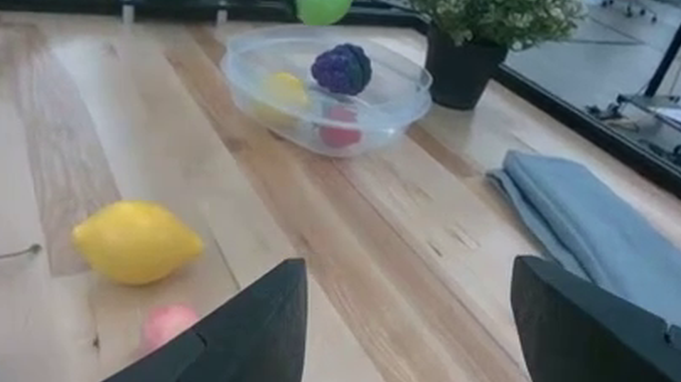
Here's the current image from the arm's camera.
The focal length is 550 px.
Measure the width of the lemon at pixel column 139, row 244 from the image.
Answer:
4.5 centimeters, roughly.
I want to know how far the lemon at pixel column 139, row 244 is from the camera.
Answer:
I'd estimate 26.7 centimeters.
